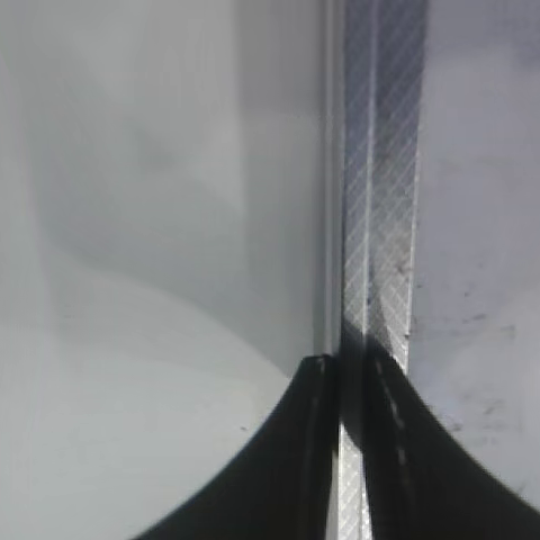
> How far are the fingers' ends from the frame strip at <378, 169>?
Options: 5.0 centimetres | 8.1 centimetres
5.0 centimetres
